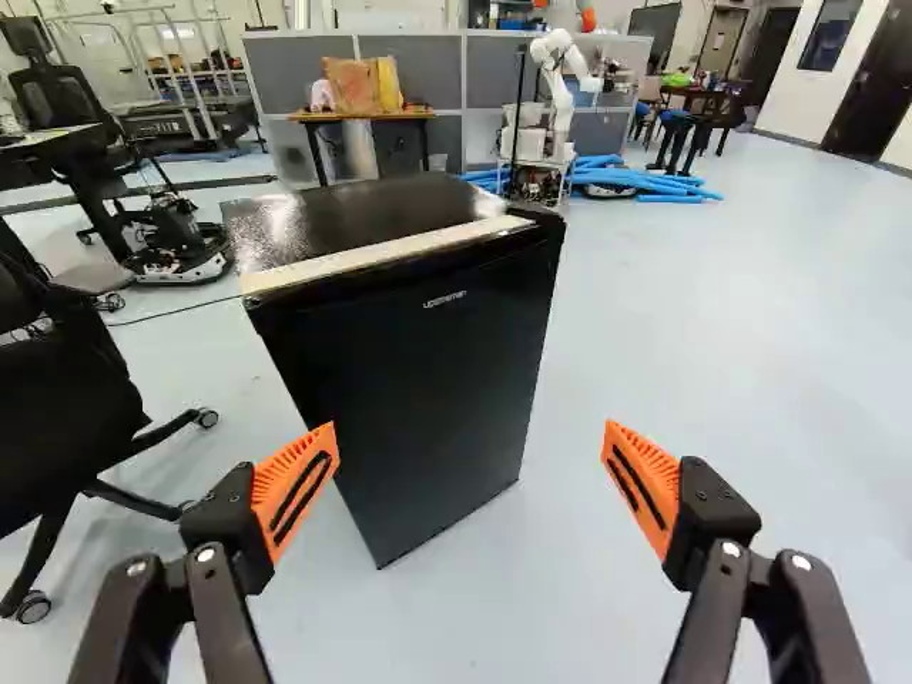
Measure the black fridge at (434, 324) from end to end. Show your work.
True size ≈ 83.7 cm
Edge pixels: (362, 183), (515, 481)
Apparent size = √((515 - 362)² + (481 - 183)²) = 335 px
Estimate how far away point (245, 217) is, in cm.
52.6
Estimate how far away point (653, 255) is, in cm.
230.4
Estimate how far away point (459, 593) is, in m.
0.836
